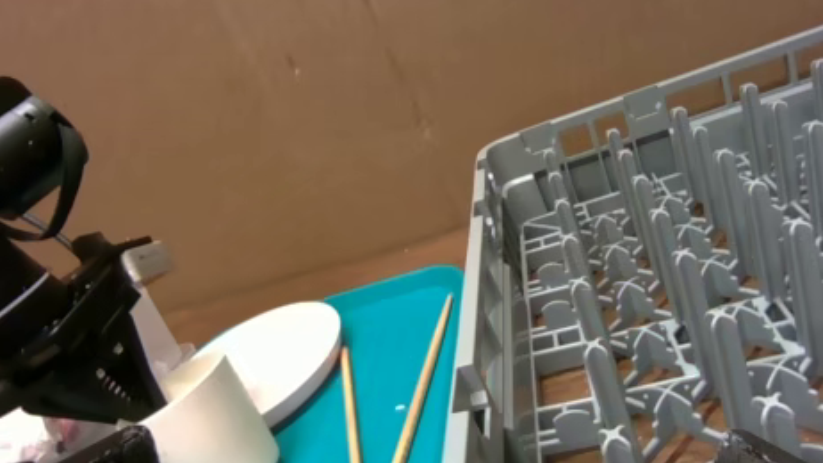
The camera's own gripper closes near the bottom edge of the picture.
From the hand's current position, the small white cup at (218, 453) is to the left.
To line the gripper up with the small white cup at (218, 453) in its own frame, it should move 13.5 cm left and 19.3 cm down.
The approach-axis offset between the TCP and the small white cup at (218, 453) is 19.8 cm.
